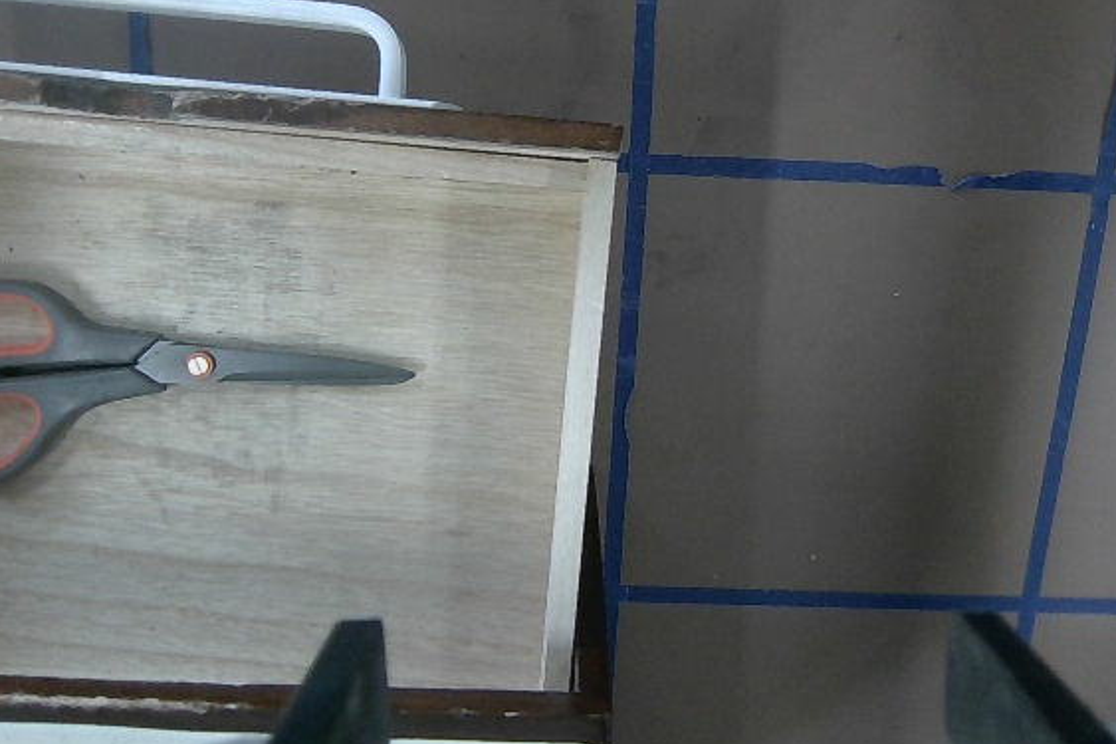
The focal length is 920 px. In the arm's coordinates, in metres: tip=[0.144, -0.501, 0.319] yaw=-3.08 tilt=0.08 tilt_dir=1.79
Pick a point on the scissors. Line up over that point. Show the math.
Scissors: at (42, 364)
Where the gripper would land: (607, 303)
Offset right in the image ≈ -0.215 m
Offset up in the image ≈ 0.004 m
Image right, in the arm's axes = (cos(yaw), sin(yaw)) = (cos(-3.08), sin(-3.08)) = (-0.998, -0.062)
Image up, in the arm's axes = (-sin(yaw), cos(yaw)) = (0.062, -0.998)
Move = offset right × image right + offset up × image up = -0.215 × (-0.998, -0.062) + 0.004 × (0.062, -0.998) = (0.215, 0.009) m
Goal = tip + move = (0.144, -0.501) + (0.215, 0.009) = (0.359, -0.492) m
Length of the move = √(0.215² + 0.009²) = 0.215 m
Lined up before moving (within 0.02 m)? 0.215 ≥ 0.02, so no
